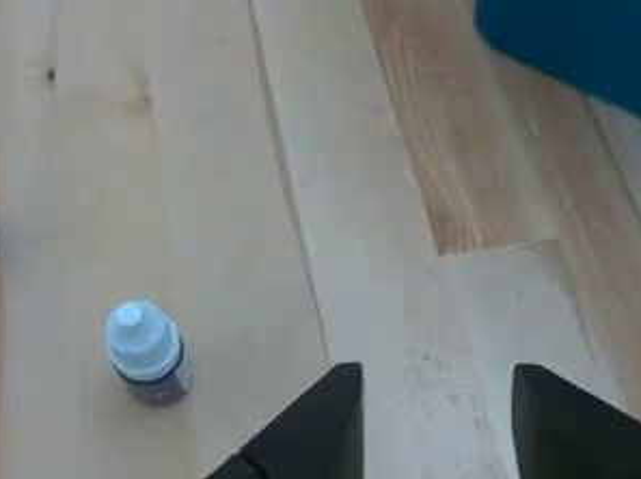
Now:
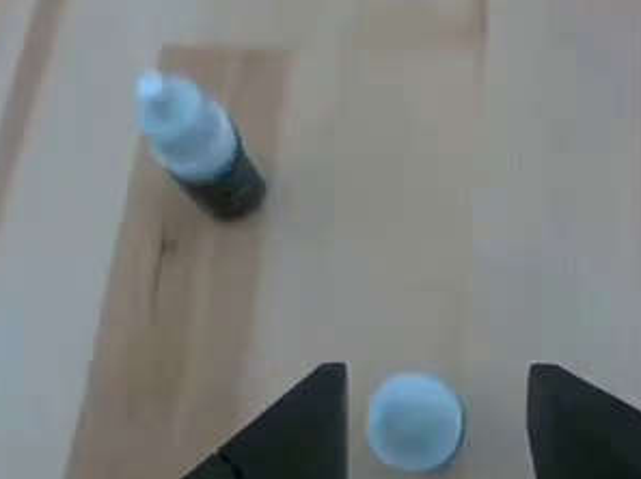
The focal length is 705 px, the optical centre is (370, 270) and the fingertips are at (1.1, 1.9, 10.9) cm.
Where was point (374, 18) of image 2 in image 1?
[62, 106]
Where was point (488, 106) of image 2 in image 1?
[164, 155]
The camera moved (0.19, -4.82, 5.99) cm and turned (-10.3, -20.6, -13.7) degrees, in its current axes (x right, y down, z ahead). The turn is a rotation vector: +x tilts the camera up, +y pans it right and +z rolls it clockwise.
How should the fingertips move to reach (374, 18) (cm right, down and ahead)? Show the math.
Match in image 1: (62, 106)
Lens distortion: small
Without the rotation = (62, 106) rotated by (10.3, 20.6, 13.7) degrees = (382, -56)
Disparity in y = -56 − 18 = -74 px
Pixels from centre = -56 − 270 = -326 px
Depth = (focal length × move down − pixels from centre × move ahead) ÷ disparity = (705 × (-4.82) − (-326) × 5.99) ÷ (-74) = (-3398.1 − (-1952.74)) ÷ (-74) = -1445.36 ÷ (-74) = 19.5 cm
Right of the camera = (x − centre x) × depth ÷ focal length = (374 − 370) × 19.5 ÷ 705 = 0.1 cm
Down from the camera = (y − centre y) × depth ÷ focal length = (18 − 270) × 19.5 ÷ 705 = -7.0 cm
From the fingertips = (right, down, depth) − fingertips = (0.1, -7.0, 19.5) − (1.1, 1.9, 10.9) = (-1.0, -8.9, 8.6) cm
Would the fingertips close on that exact spot? no
